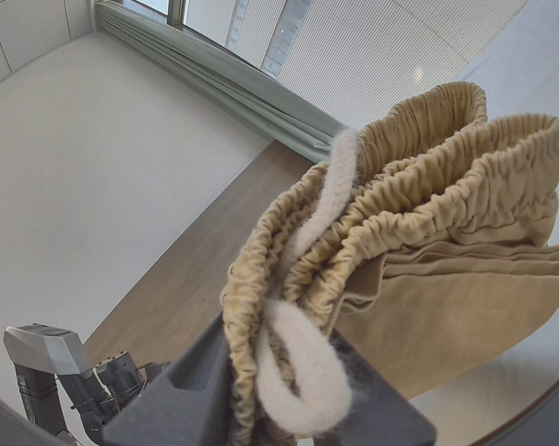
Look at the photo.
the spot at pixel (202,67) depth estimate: 1136 millimetres
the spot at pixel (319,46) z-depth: 919 millimetres
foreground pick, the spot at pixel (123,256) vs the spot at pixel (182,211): The spot at pixel (123,256)
